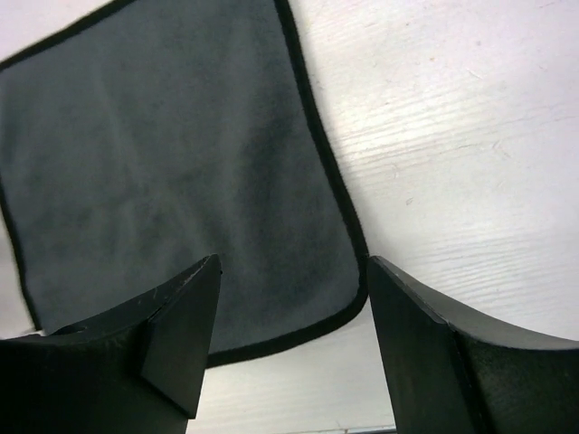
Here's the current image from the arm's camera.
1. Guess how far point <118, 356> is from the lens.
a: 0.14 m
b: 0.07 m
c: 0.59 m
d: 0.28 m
b: 0.07 m
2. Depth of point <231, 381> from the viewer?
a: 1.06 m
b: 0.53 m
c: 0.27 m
c: 0.27 m
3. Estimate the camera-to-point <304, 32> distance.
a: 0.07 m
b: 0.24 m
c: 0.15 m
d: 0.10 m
b: 0.24 m
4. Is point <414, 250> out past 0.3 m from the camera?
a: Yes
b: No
b: No
